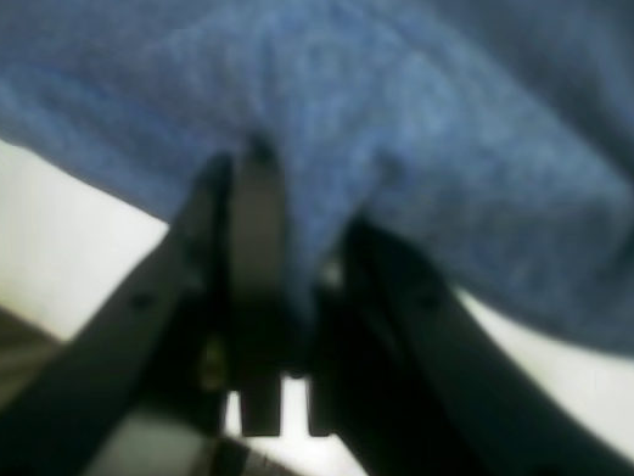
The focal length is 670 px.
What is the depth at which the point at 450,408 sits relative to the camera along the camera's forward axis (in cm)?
6.6

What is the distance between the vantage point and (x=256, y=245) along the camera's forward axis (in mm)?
95

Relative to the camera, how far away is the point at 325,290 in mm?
98

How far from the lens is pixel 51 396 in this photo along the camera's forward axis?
0.217 feet

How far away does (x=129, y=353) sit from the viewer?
0.073 meters

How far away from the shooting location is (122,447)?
0.213 ft

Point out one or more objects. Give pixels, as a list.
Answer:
- T-shirt [358,76]

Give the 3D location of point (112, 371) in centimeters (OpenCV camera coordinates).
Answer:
(-2.2, 1.4, 7.0)

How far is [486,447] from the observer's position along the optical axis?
0.061 m

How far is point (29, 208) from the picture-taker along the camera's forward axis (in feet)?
0.854

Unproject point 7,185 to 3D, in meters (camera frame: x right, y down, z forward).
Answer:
(-0.125, -0.021, 0.264)

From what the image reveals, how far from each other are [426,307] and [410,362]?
1.0 centimetres
